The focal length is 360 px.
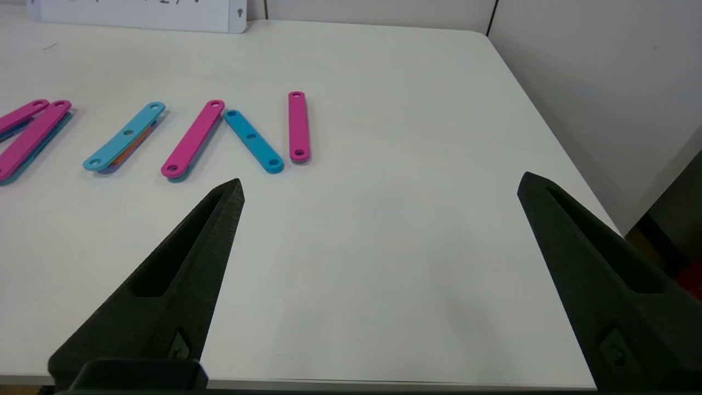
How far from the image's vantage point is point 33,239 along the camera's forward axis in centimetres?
27.3

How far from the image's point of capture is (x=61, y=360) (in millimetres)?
65

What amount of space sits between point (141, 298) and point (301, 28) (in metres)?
0.621

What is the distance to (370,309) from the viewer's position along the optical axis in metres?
0.241

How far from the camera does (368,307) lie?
242 mm

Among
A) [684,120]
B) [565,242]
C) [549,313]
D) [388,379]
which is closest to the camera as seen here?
[565,242]

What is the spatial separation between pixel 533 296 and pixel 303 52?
1.491 ft

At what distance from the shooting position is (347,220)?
29.7cm

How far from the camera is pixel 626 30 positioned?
388mm

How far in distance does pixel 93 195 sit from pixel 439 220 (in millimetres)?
297

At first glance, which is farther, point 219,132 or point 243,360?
point 219,132

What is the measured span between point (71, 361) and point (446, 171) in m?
0.323

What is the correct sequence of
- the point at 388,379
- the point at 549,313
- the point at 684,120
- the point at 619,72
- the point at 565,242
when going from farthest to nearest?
the point at 619,72 > the point at 684,120 > the point at 549,313 > the point at 388,379 > the point at 565,242

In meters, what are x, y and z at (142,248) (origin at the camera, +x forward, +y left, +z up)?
(0.271, 0.158, -0.038)

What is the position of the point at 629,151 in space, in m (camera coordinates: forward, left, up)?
(0.398, -0.314, 0.051)

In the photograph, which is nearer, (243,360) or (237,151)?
(243,360)

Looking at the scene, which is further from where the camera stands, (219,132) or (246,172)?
(219,132)

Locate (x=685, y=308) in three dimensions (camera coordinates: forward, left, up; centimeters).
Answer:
(7.3, -6.9, -2.3)

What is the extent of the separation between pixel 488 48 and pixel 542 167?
12.59 inches

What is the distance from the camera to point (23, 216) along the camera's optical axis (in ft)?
0.950

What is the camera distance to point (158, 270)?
0.285 ft

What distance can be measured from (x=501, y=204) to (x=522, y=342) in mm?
128

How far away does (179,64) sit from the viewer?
1.620 feet
